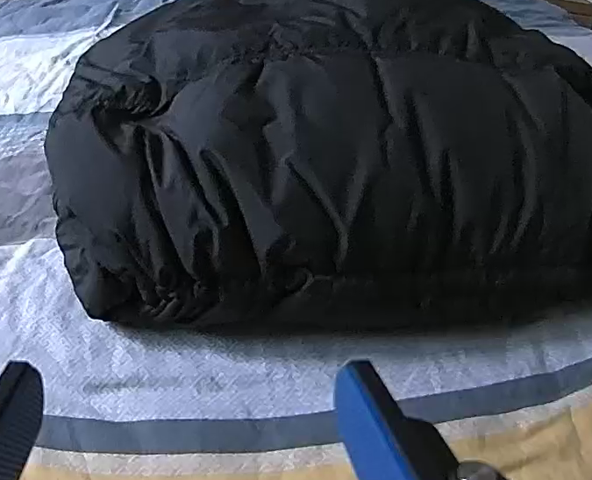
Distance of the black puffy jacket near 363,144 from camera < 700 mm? Yes.
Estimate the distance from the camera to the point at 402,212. 301 mm, roughly.
